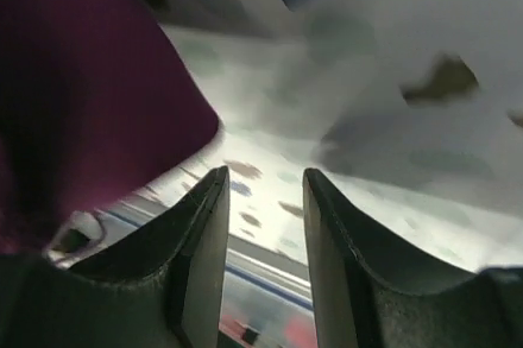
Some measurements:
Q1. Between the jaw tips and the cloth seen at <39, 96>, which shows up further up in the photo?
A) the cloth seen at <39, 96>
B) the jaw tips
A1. A) the cloth seen at <39, 96>

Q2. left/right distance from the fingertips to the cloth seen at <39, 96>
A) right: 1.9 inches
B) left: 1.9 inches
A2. B) left: 1.9 inches

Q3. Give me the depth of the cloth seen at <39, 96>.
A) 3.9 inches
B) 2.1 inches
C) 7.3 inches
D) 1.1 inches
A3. A) 3.9 inches

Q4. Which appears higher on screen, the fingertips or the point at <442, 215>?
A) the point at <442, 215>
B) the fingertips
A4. B) the fingertips

